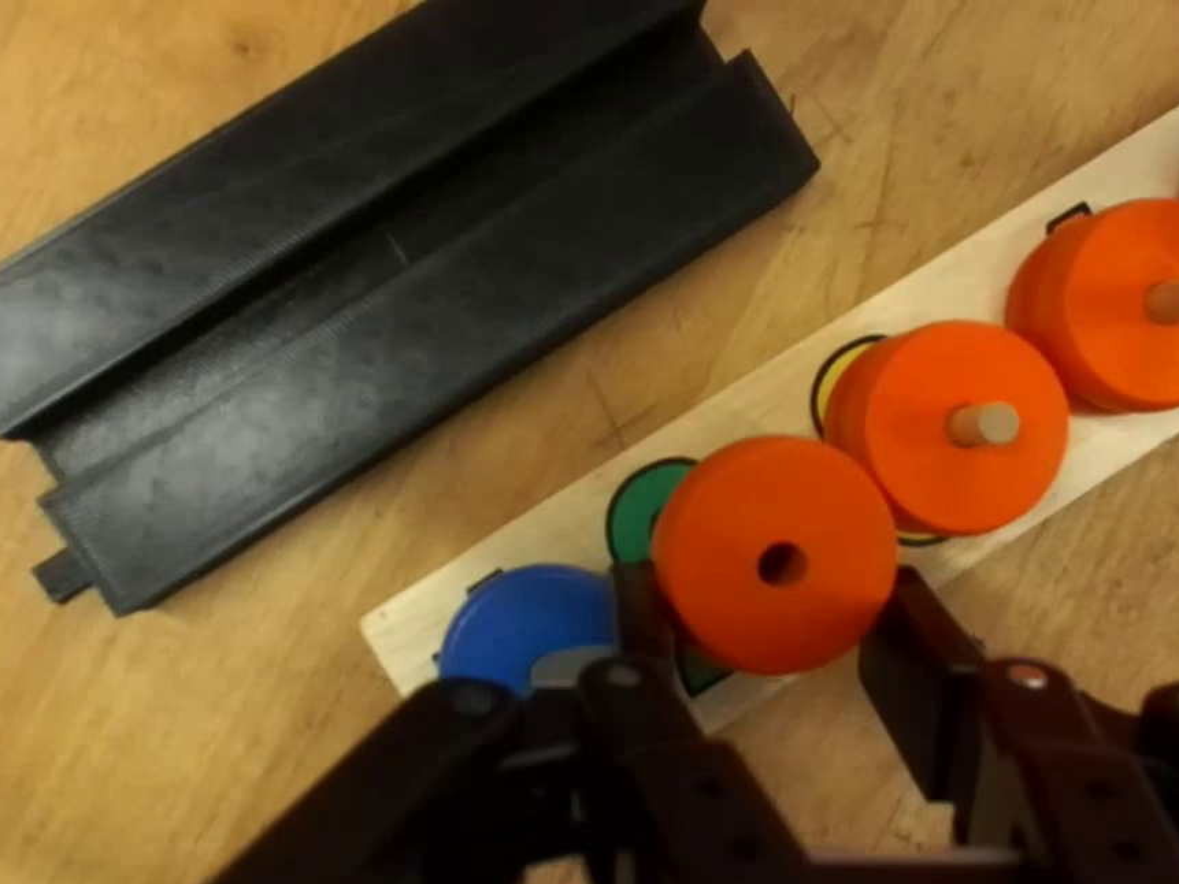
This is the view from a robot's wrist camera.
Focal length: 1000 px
Quick one: tapping the blue disc to move it nearer the black grooved rectangle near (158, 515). right or left side, as seen in the image? right
Someone sees this photo directly on a screen. Which half, right or left, should they look at to find the black grooved rectangle? left
